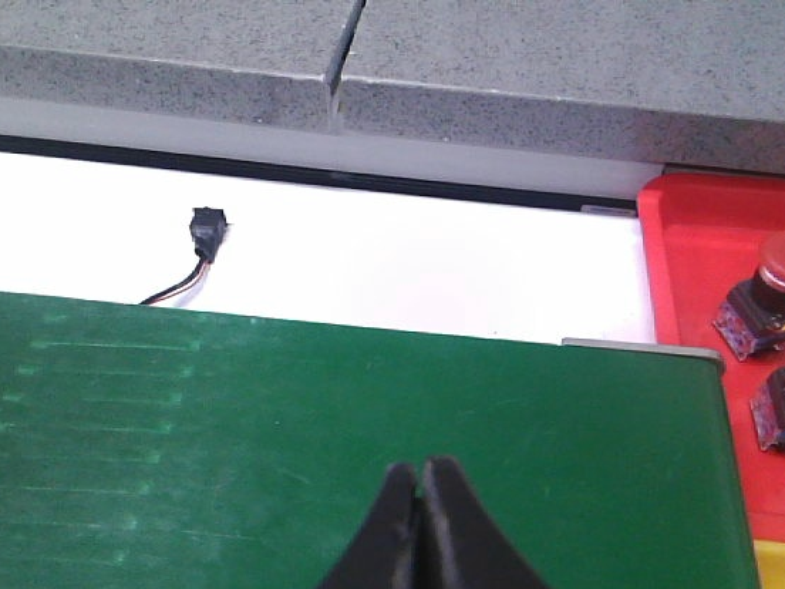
After going 55 centimeters forward, am I still short of the red plastic tray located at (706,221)?
1) Yes
2) No
2
Operator question: is the red plastic tray on the right of the gripper?
1) Yes
2) No
1
